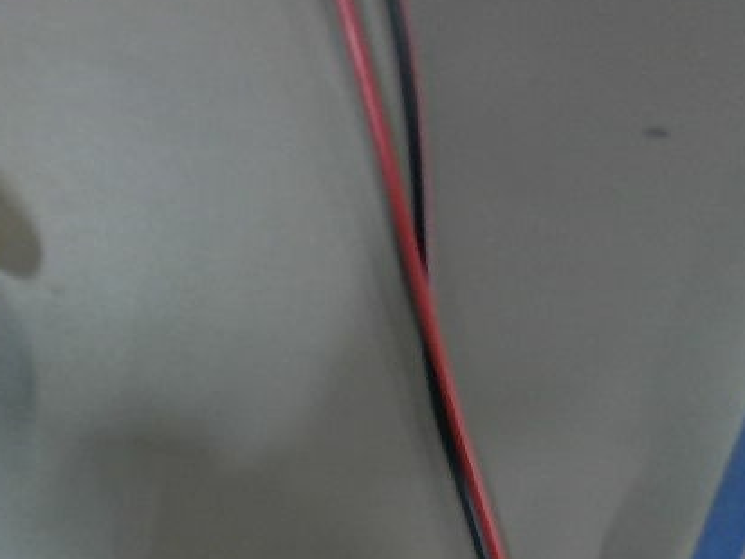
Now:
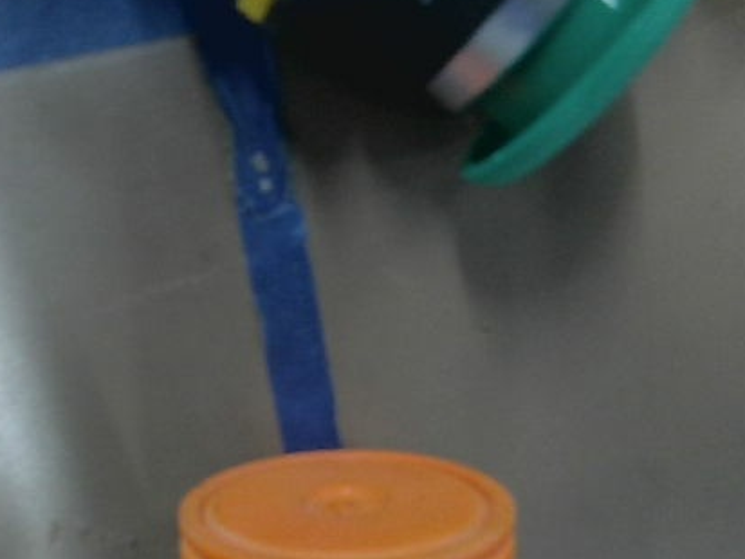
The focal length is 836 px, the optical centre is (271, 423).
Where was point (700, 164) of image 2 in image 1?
out of view
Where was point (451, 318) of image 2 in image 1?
out of view
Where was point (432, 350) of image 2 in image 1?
out of view
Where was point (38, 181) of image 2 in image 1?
out of view
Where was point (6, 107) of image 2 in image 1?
out of view
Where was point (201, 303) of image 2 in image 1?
out of view
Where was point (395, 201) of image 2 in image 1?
out of view
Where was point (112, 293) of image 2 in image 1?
out of view
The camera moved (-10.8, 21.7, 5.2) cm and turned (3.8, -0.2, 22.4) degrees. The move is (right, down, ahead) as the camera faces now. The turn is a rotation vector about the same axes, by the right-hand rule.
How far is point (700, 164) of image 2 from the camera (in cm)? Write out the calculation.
Match in image 1: out of view, so can't triangulate
Depth by eye ~ 13.7 cm
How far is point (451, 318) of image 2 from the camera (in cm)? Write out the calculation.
Match in image 1: out of view, so can't triangulate
Depth by eye ~ 13.8 cm
